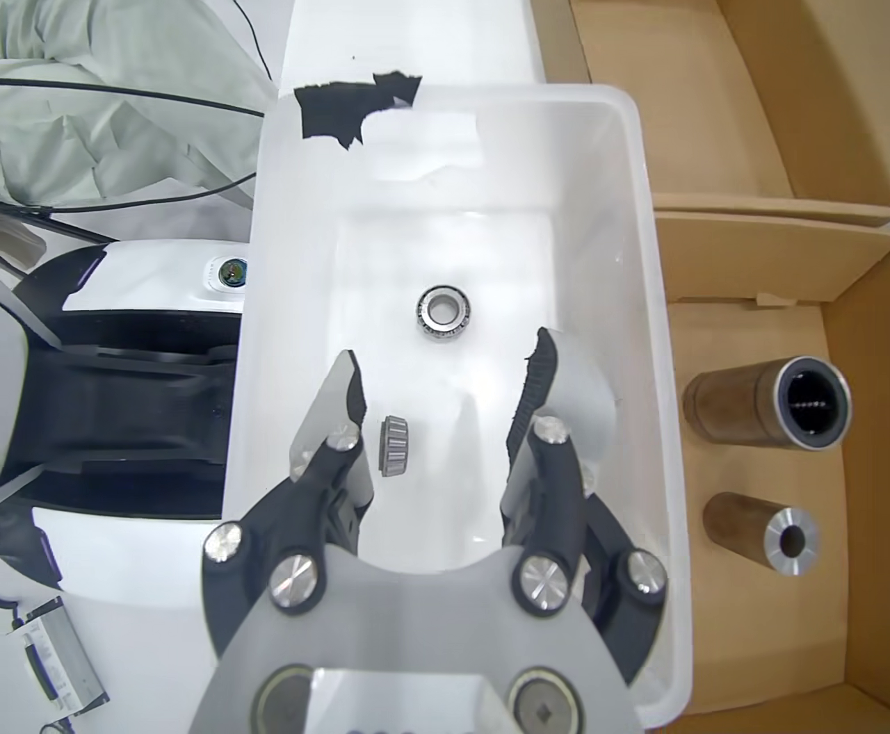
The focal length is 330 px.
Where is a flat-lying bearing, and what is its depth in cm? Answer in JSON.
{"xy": [445, 311], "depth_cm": 23.6}
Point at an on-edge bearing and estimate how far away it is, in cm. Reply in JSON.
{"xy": [393, 444], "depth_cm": 19.6}
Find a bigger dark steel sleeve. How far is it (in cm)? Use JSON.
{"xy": [735, 409], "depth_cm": 18.3}
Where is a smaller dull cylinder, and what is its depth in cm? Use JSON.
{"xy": [735, 522], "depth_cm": 18.7}
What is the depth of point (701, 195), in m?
0.183
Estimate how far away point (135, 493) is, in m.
0.470
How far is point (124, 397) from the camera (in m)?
0.485
